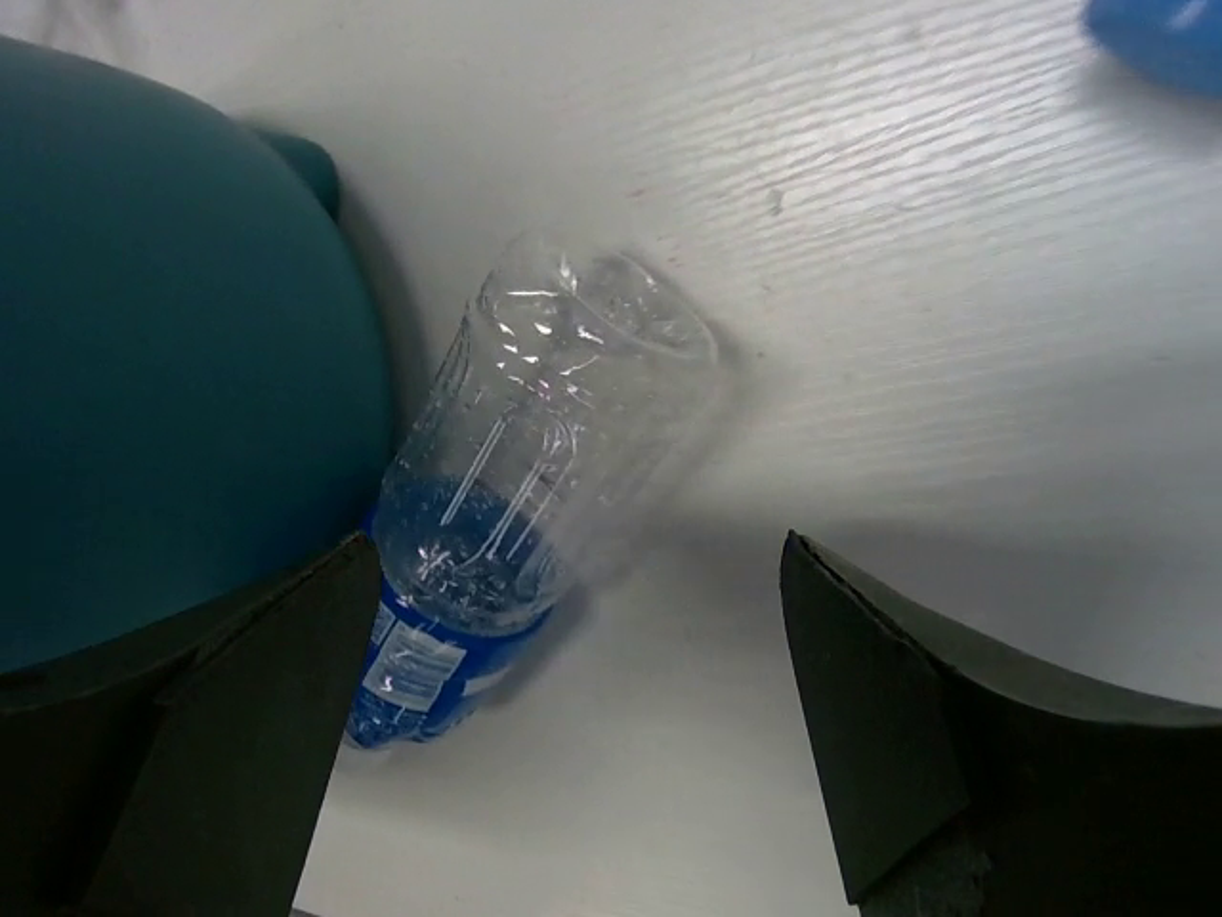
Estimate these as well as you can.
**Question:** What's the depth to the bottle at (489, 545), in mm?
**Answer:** 203 millimeters or so.

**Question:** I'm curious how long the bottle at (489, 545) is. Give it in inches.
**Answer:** I make the bottle at (489, 545) about 6.6 inches.

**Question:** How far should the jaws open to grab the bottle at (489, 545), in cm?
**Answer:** Just about 7.8 centimeters.

